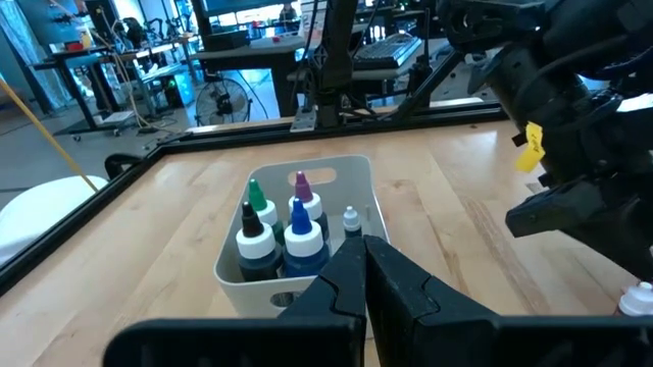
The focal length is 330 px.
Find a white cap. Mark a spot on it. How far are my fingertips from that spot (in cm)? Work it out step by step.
Where the fingertips would meet: at (359, 245), depth ~ 11.0 cm
White cap: at (255, 246), depth ~ 24.0 cm
Ahead = object depth - fingertip depth = 24.0 - 11.0 = 13.0 cm
Right of the fingertips ~ -6.4 cm
Down from the fingertips ~ 2.4 cm
Total distance = sqrt(ahead**2 + right**2 + down**2) = sqrt(13.0**2 + (-6.4)**2 + 2.4**2) = 14.7 cm
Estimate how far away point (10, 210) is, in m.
1.08
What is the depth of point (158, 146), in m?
0.71
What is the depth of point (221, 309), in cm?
31.5
